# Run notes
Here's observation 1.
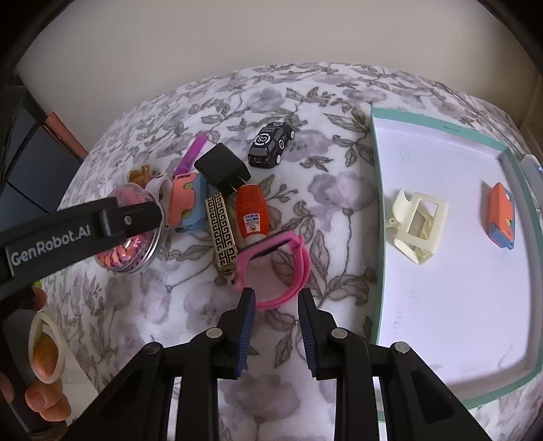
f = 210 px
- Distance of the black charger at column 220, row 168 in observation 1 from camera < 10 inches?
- Yes.
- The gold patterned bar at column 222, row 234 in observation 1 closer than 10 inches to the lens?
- Yes.
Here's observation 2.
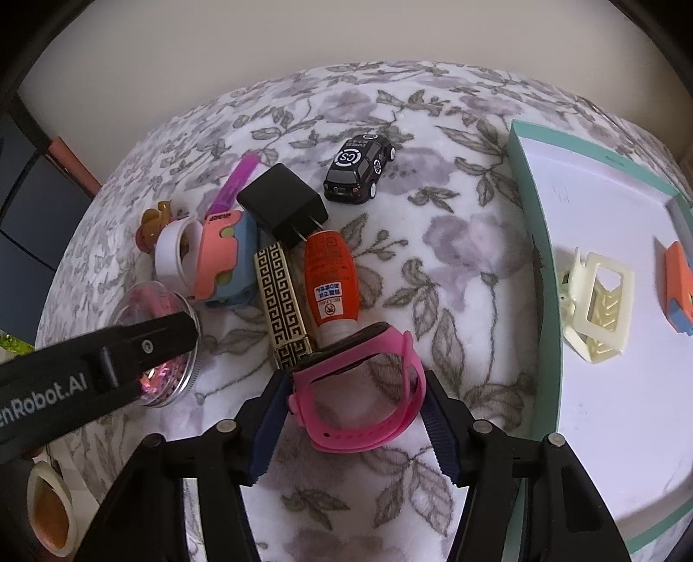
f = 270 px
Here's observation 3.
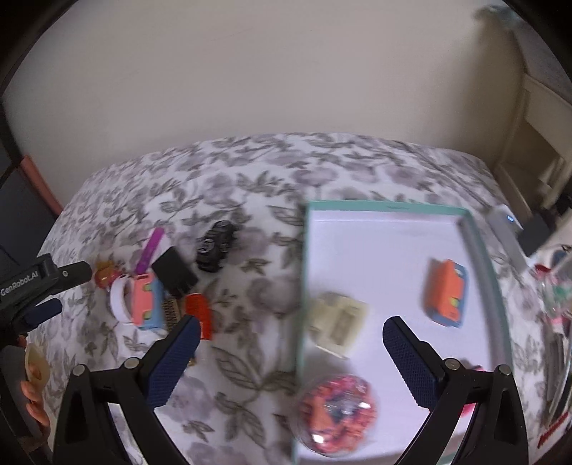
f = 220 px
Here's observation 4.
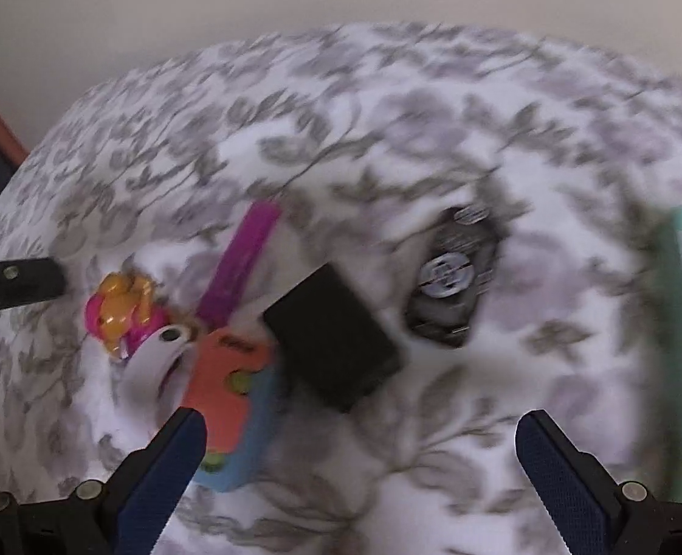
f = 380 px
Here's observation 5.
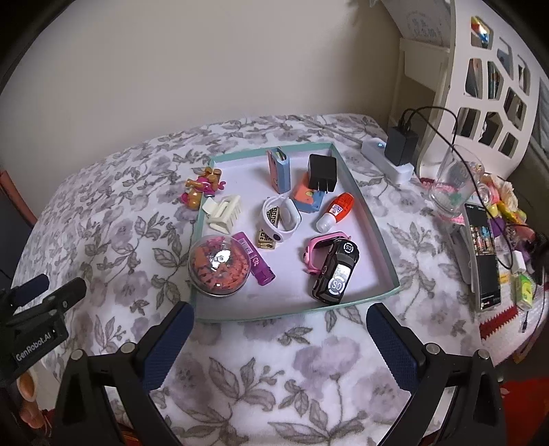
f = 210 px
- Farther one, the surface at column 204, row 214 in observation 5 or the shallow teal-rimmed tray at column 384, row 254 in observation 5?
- The surface at column 204, row 214 in observation 5.
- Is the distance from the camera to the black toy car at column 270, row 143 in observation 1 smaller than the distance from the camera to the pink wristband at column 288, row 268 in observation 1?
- No.
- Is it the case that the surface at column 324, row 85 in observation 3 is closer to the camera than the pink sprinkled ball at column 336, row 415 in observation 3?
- No.
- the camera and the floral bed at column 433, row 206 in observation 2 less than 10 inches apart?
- Yes.
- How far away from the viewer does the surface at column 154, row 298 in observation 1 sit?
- 7.3 inches.
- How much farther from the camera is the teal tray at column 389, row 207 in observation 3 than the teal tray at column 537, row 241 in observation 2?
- 5.1 inches.
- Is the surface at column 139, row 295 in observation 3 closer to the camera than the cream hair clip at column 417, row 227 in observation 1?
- No.
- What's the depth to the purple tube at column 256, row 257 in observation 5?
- 9.8 inches.
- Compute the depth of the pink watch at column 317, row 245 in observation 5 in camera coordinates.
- 10.0 inches.
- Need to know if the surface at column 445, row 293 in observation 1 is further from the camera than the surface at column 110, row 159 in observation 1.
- No.
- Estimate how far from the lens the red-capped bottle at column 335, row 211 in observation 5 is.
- 10.6 inches.
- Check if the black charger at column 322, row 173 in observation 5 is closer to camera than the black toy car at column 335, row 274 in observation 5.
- No.
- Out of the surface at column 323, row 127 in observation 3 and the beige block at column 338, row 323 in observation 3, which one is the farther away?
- The surface at column 323, row 127 in observation 3.
